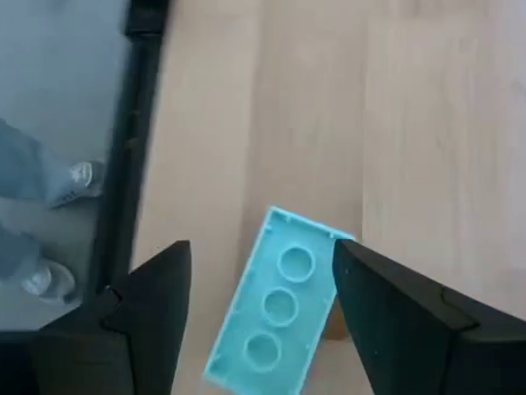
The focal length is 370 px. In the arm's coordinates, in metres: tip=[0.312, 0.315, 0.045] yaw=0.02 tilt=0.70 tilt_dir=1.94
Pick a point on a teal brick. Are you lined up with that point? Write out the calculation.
Teal brick: at (272, 304)
Going straight down, the gripper lands at: (275, 263)
Offset right in the picture ≈ -0.001 m
Offset up in the picture ≈ -0.015 m
Picture right, in the arm's axes = (cos(yaw), sin(yaw)) = (cos(0.02), sin(0.02)) = (1.000, 0.020)
Picture up, in the arm's axes = (-sin(yaw), cos(yaw)) = (-0.020, 1.000)
Move = offset right * picture right + offset up * picture up = -0.001 * (1.000, 0.020) + (-0.015) * (-0.020, 1.000) = (-0.001, -0.015) m
New position = tip + move = (0.312, 0.315) + (-0.001, -0.015) = (0.311, 0.300) m
Distance to move = sqrt((-0.001)^2 + (-0.015)^2) = 0.015 m
Lined up (within 0.02 m)? 0.015 < 0.02, so yes
